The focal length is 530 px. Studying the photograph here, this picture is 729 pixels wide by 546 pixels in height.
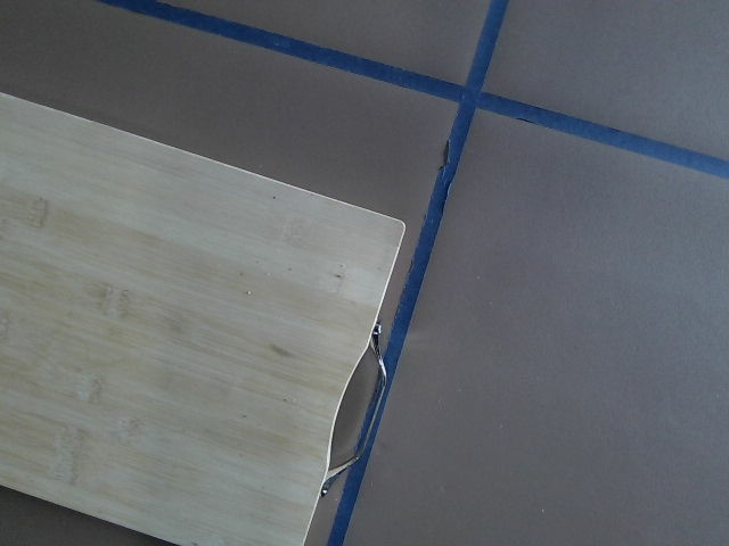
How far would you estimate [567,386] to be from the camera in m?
0.34

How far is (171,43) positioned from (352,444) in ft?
0.92

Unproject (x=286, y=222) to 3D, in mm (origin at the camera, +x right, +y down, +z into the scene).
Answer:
(-48, -30, 320)

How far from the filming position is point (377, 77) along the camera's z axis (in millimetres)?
326

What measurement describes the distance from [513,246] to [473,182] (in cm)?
4.7

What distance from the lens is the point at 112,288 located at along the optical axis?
323 millimetres

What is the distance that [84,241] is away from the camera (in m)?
0.32

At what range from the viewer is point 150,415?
0.33 m

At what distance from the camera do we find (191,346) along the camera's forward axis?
0.32 m

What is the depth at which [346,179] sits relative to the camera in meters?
0.33

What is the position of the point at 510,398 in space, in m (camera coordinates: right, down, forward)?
(0.093, 0.082, 0.336)

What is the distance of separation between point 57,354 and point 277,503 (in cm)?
16.6

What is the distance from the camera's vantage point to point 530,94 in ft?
1.06

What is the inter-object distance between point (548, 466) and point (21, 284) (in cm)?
35.2

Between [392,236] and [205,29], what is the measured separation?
17.5cm

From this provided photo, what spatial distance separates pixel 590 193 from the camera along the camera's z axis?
0.33 metres

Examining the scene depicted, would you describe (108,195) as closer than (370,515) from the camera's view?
Yes

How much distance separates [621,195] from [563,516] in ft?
0.69

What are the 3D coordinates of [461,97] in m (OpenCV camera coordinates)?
(0.060, -0.108, 0.325)
